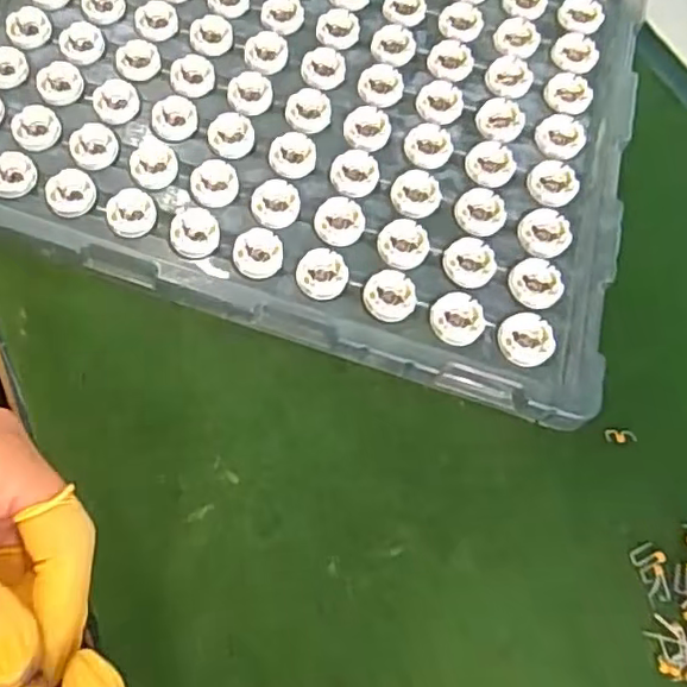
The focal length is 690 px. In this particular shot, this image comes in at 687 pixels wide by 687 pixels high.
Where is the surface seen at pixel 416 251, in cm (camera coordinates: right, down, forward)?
(3.3, -4.5, 33.2)

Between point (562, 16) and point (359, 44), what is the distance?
117mm

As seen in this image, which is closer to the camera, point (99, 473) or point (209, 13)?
point (99, 473)

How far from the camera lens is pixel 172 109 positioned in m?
0.33

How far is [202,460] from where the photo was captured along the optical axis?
0.988ft

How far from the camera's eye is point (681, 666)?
1.027ft

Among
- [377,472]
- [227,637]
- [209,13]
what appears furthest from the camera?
[209,13]

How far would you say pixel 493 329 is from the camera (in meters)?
0.33

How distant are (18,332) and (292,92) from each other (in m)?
0.18

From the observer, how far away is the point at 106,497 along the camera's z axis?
11.30 inches

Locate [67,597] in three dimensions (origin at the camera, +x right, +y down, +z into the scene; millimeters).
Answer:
(-87, 78, 222)

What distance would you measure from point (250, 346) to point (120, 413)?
0.209ft

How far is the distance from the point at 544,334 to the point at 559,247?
1.82 inches

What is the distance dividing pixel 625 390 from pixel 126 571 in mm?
231

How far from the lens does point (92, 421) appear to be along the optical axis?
0.29 meters

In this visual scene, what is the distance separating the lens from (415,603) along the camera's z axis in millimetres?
303

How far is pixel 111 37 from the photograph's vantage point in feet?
1.12

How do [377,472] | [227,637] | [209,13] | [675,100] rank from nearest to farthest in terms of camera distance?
[227,637] < [377,472] < [209,13] < [675,100]

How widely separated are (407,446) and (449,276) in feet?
0.26

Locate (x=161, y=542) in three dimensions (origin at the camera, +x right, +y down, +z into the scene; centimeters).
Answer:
(-7.5, 7.8, 28.9)

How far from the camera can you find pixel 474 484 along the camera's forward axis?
0.32 metres

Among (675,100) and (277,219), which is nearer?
(277,219)

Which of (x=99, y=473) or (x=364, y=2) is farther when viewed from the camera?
(x=364, y=2)
